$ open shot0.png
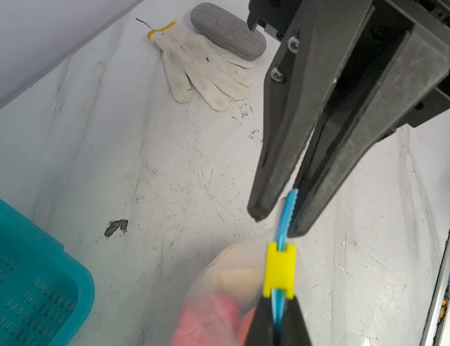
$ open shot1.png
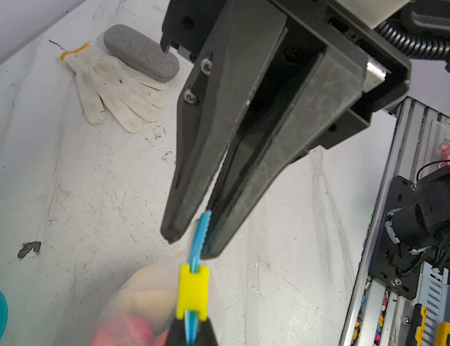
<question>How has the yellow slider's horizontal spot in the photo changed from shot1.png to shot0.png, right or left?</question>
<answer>Right</answer>
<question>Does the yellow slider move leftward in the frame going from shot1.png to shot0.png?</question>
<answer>No</answer>
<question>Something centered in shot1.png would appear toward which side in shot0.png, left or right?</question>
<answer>Right</answer>
